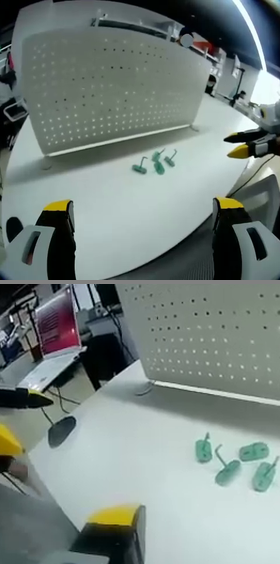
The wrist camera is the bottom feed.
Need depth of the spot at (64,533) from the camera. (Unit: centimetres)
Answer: 35.0 cm
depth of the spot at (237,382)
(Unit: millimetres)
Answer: 394 mm
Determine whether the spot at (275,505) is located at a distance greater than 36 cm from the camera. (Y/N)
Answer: N
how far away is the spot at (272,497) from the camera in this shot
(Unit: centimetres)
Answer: 24.4 cm
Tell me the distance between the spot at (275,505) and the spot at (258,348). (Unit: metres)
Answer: 0.247 m
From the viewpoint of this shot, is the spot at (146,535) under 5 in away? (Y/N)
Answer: N
